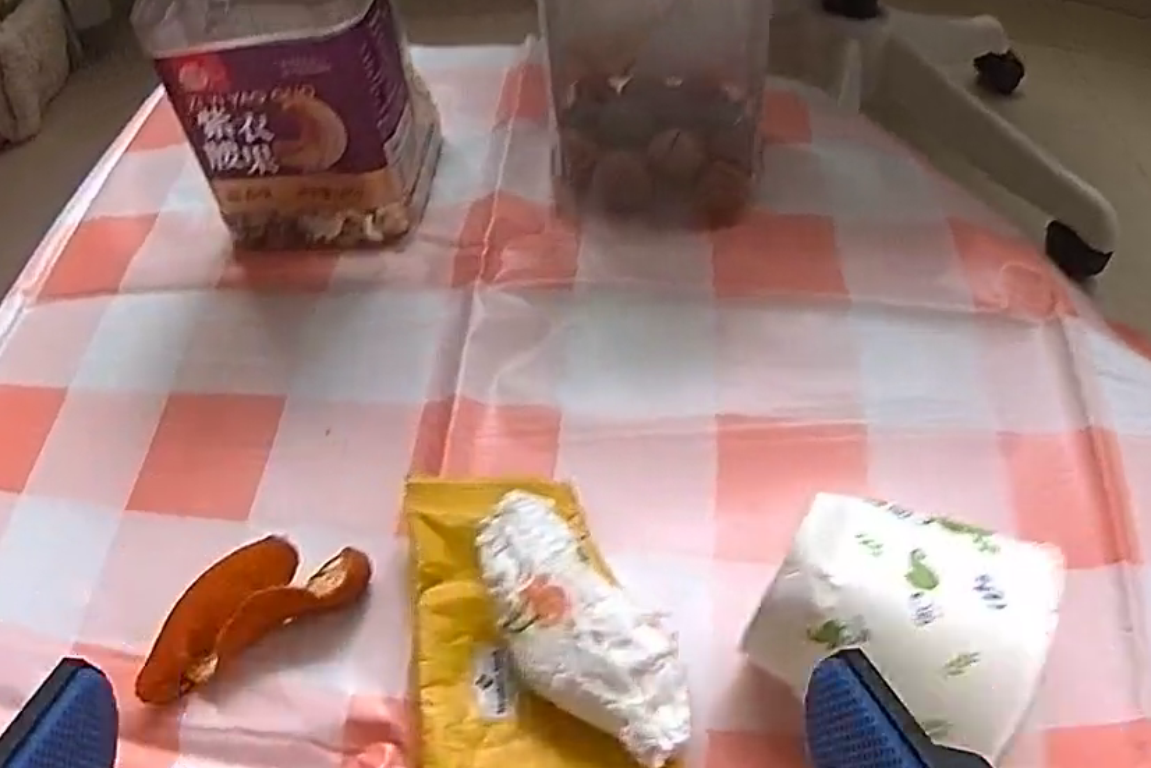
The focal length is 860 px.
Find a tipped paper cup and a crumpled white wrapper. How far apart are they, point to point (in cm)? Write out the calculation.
Tipped paper cup: pixel (913, 609), depth ~ 20.0 cm
Crumpled white wrapper: pixel (592, 637), depth ~ 23.1 cm
Difference in the image plane ~ 8.3 cm
Depth difference = 23.1 - 20.0 = 3.1 cm
Distance = sqrt(difference in the image plane**2 + depth difference**2) = sqrt(8.3**2 + 3.1**2) = 8.9 cm
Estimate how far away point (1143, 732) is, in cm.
20.4
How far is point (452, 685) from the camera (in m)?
0.253
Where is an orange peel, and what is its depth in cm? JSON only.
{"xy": [244, 609], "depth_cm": 26.9}
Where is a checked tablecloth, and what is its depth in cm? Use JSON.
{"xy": [760, 372], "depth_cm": 31.2}
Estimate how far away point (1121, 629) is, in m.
0.226
